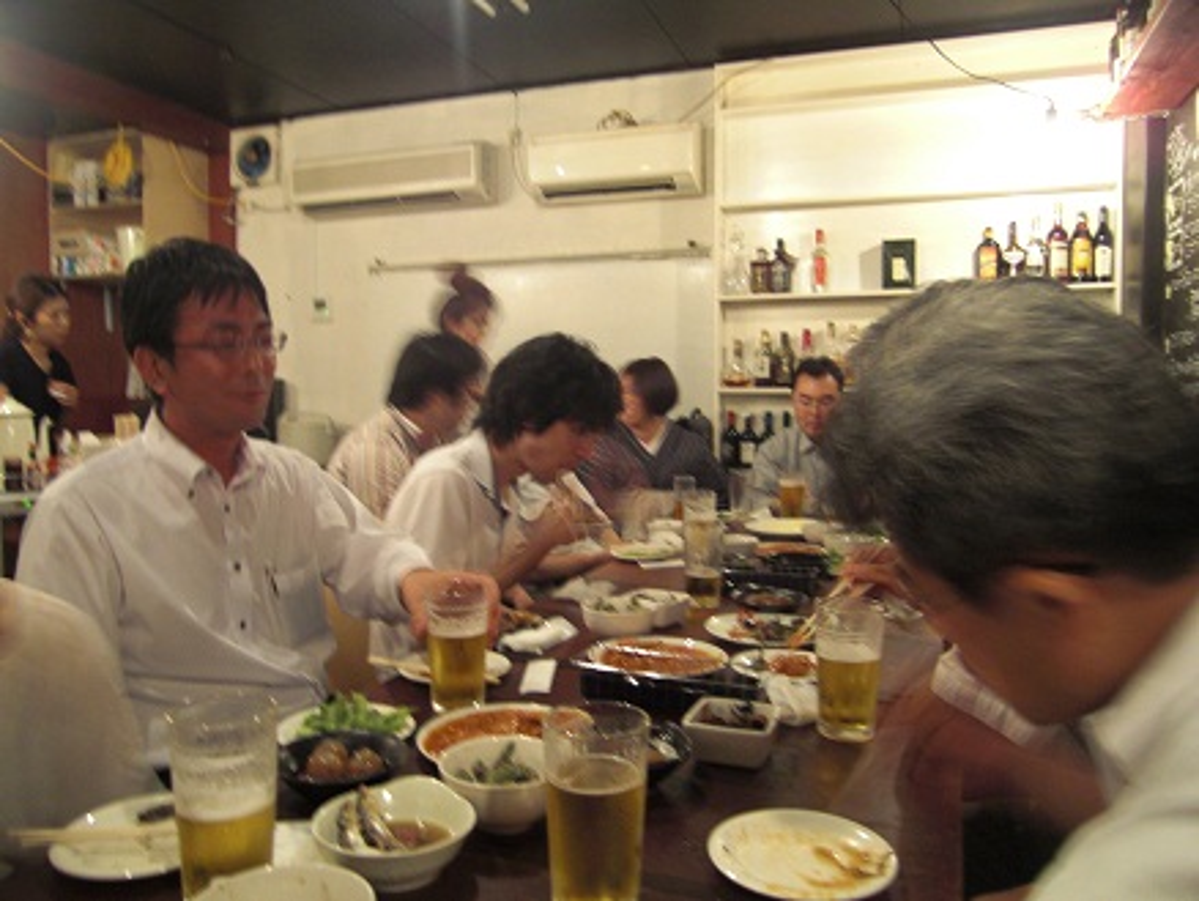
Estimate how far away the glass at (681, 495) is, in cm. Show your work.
Opposite edges: (681, 474), (681, 520)
True span ≈ 14.5 cm
Span in the image = 520 - 474 = 46 px
Focal length ≈ 970 px
Distance from the camera = focal length * true span / span in the image = 970 * 14.5 / 46 = 305.8 cm
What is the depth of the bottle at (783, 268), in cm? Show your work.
Opposite edges: (782, 238), (782, 293)
True span ≈ 24.5 cm
Span in the image = 293 - 238 = 55 px
Distance from the camera = focal length * true span / span in the image = 970 * 24.5 / 55 = 432.1 cm
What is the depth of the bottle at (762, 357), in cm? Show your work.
Opposite edges: (764, 329), (761, 385)
True span ≈ 24.4 cm
Span in the image = sqrt((764 - 761)^2 + (385 - 329)^2) = 56 px
Distance from the camera = focal length * true span / span in the image = 970 * 24.4 / 56 = 422.6 cm
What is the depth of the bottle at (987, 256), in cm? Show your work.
Opposite edges: (987, 226), (987, 280)
True span ≈ 22.4 cm
Span in the image = 280 - 226 = 54 px
Distance from the camera = focal length * true span / span in the image = 970 * 22.4 / 54 = 402.4 cm
